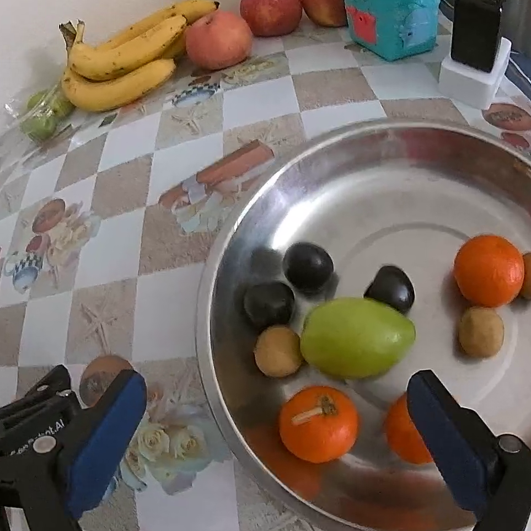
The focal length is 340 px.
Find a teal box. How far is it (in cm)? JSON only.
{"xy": [390, 1], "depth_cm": 20.5}
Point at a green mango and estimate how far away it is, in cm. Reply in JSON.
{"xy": [353, 337], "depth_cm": 14.4}
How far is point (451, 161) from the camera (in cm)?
19.0
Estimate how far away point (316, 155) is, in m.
0.196
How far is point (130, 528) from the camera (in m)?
0.156
